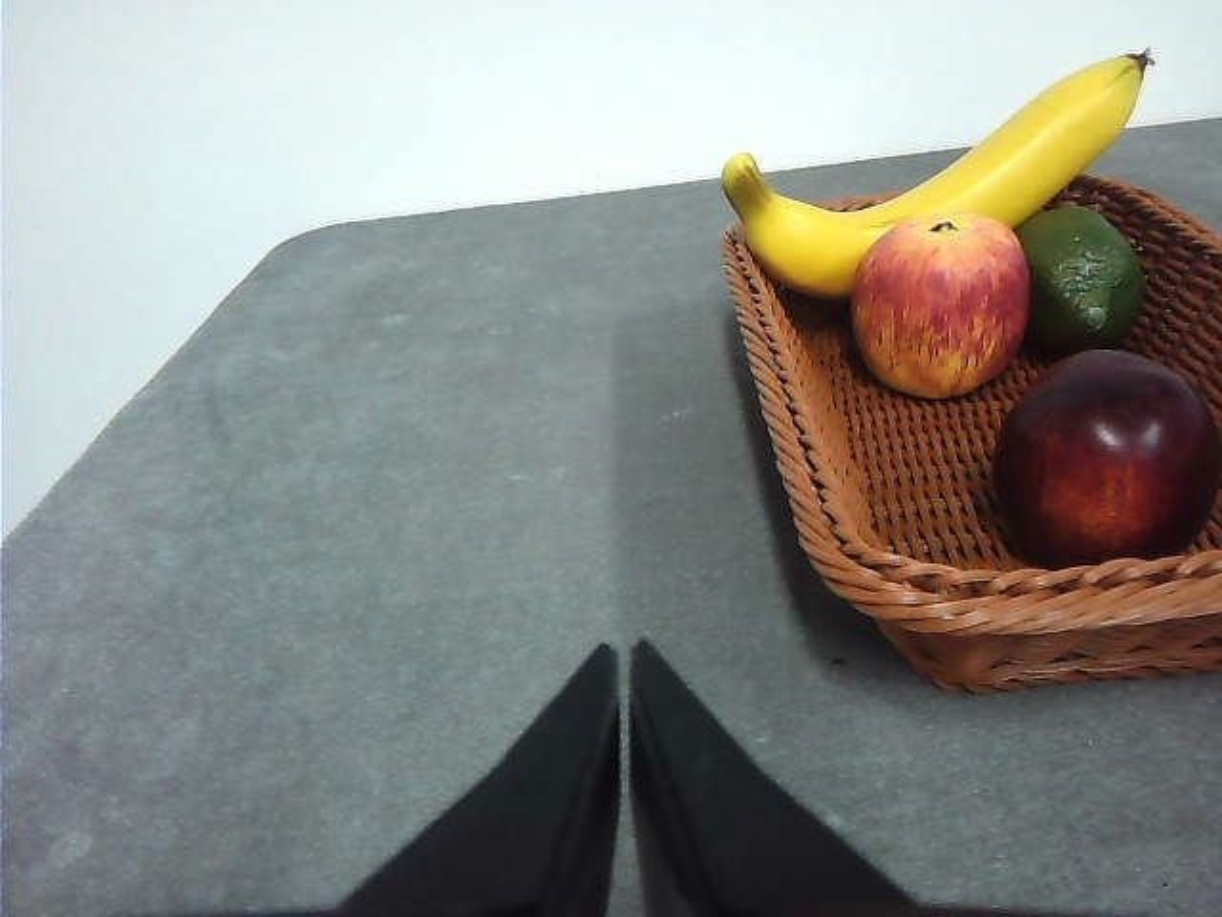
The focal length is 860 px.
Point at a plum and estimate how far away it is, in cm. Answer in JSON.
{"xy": [1106, 457], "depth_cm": 24.6}
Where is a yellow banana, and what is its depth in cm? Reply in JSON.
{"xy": [936, 182], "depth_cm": 39.8}
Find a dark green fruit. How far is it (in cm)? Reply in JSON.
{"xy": [1083, 274], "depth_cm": 35.1}
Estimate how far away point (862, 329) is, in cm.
36.3
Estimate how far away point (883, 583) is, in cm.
20.6
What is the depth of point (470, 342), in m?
0.49
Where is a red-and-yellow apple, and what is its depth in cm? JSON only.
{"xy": [940, 304], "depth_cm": 33.2}
